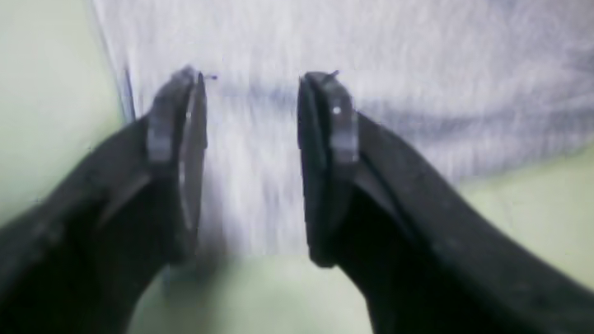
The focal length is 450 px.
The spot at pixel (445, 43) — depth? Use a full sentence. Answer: The distance from the camera to the spot at pixel (445, 43) is 0.314 m.
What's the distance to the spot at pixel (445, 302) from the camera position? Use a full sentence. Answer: Seen from the camera, the spot at pixel (445, 302) lies at a depth of 0.065 m.
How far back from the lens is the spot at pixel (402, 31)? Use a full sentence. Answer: Measured from the camera, the spot at pixel (402, 31) is 0.305 m away.
